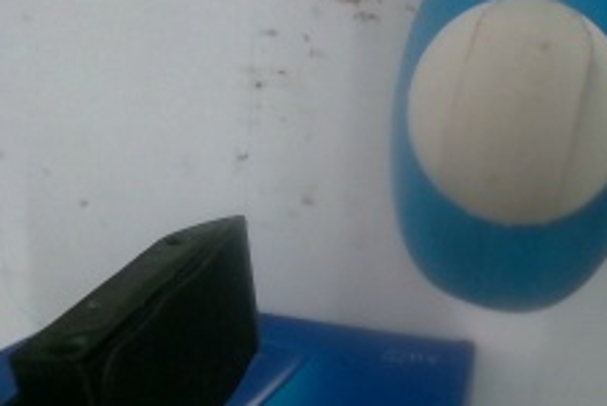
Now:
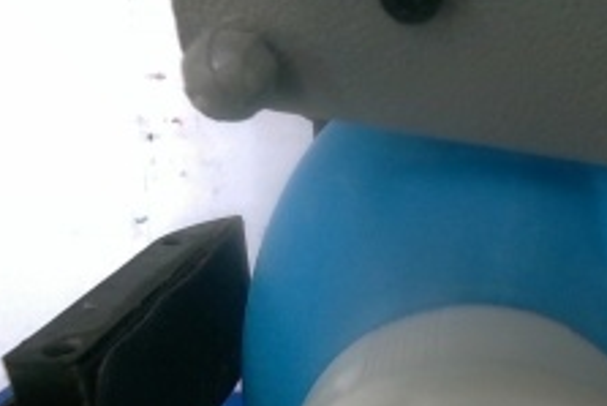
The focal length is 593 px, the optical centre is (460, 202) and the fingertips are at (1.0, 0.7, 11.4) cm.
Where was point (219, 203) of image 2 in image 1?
[310, 146]
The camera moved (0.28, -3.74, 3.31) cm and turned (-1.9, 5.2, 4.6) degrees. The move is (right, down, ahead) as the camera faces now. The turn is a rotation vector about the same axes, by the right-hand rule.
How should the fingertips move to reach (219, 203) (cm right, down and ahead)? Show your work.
Match in image 1: (310, 146)
Lens distortion: small
Corrected for the turn = (310, 146) rotated by (1.9, -5.2, -4.6) degrees = (246, 139)
Shift in y = 139 - 203 = -64 px
Pixels from centre = 139 - 202 = -63 px
Depth = (focal length * move down - pixels from centre * move ahead) / shift = (593 * (-3.74) - (-63) * 3.31) / (-64) = (-2217.82 - (-208.53)) / (-64) = -2009.29 / (-64) = 31.4 cm
Right of the camera = (x - centre x) * depth / focal length = (219 - 460) * 31.4 / 593 = -12.8 cm
Down from the camera = (y - centre y) * depth / focal length = (203 - 202) * 31.4 / 593 = 0.1 cm
Offset = (right, down, depth) - fingertips = (-12.8, 0.1, 31.4) - (1.0, 0.7, 11.4) = (-13.8, -0.6, 20.0) cm
Is that point where the fingertips would close? no
